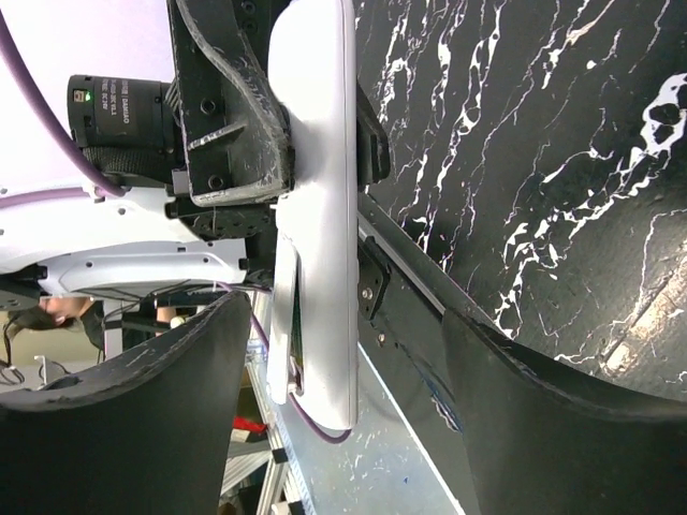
The distance from the camera to point (198, 33) is 0.14 m.
The distance from the camera to point (40, 271) is 0.38 m.
The distance from the camera to point (147, 65) is 0.62 m.
